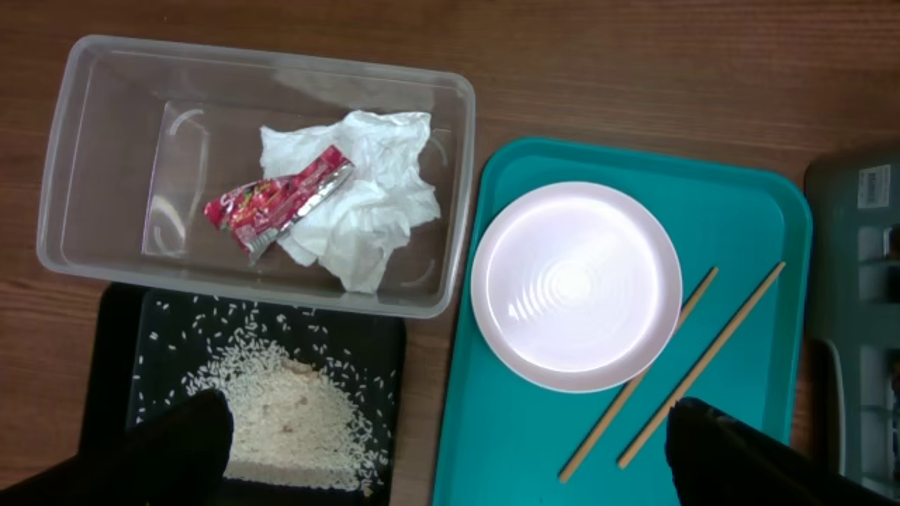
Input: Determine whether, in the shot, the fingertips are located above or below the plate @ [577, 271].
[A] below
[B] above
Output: A
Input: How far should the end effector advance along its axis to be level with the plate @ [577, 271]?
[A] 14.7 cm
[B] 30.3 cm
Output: B
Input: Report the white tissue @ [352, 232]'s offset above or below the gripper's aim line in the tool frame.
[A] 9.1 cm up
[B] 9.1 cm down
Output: B
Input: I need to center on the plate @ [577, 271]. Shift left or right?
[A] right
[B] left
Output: A
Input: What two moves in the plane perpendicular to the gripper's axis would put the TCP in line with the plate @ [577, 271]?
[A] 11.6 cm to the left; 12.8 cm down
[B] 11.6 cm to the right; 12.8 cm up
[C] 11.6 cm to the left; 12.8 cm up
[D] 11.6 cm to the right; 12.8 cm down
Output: D
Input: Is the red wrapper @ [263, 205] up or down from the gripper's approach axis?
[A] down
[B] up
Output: A
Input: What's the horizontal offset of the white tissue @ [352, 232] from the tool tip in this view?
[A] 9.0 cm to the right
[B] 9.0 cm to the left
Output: B
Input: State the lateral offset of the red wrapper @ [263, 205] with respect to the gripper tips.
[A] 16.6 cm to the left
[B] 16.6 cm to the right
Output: A
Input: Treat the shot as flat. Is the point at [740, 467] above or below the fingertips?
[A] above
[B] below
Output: B
